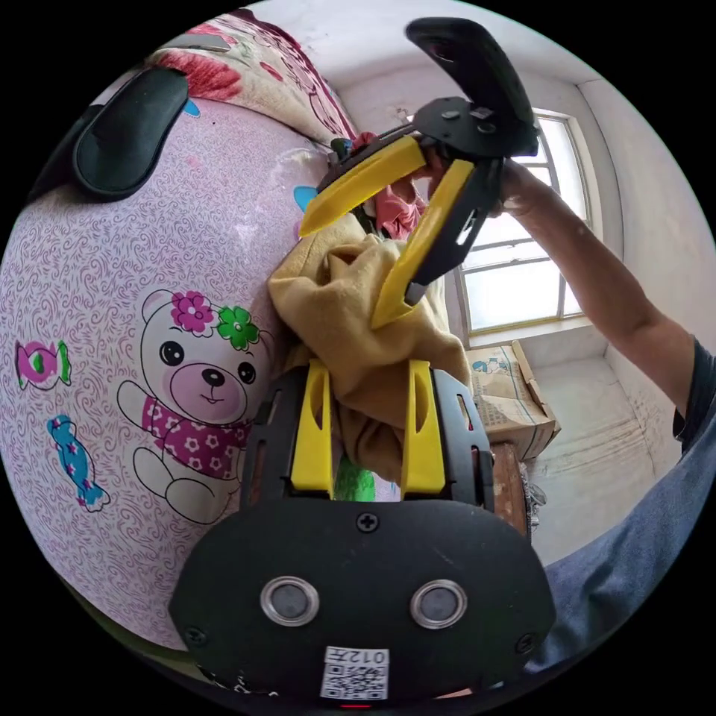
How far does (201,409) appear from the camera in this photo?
0.10 m

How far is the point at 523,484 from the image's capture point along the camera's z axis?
103.8cm

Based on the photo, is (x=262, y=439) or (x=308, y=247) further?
(x=308, y=247)

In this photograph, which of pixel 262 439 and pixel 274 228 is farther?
pixel 274 228

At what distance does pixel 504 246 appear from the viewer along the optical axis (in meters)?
1.65

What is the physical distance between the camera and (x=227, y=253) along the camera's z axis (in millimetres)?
137

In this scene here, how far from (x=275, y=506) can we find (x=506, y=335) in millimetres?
2784

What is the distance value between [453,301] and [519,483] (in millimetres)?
1734

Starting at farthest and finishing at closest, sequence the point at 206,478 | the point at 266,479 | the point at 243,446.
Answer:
the point at 243,446 > the point at 206,478 > the point at 266,479

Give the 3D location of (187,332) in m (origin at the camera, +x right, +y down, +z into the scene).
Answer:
(-0.107, -0.019, 0.103)

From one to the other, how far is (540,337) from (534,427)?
133.9 cm

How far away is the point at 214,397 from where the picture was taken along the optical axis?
109mm

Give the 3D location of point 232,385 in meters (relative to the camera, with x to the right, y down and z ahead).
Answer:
(-0.084, 0.014, 0.123)

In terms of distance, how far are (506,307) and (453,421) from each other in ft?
8.89

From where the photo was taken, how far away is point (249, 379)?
13.7 centimetres

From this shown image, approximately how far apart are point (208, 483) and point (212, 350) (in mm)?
82

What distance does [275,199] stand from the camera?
0.20 m

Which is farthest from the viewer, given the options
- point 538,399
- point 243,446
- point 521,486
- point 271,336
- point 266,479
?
point 538,399

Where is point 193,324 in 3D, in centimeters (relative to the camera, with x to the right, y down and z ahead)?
(-10.6, -2.5, 10.8)

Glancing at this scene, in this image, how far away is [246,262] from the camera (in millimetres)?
154

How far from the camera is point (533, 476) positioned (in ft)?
4.70

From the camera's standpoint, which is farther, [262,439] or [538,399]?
[538,399]

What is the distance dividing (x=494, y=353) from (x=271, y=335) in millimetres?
2393
